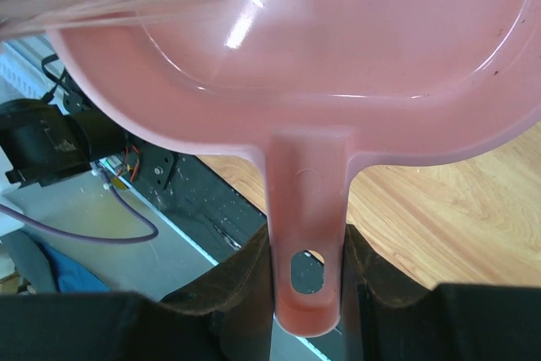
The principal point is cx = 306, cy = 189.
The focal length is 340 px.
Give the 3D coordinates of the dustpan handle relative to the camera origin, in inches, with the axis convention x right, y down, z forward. (0.0, -0.4, 4.4)
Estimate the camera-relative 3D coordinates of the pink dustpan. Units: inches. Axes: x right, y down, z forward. (0.3, -1.4, 4.8)
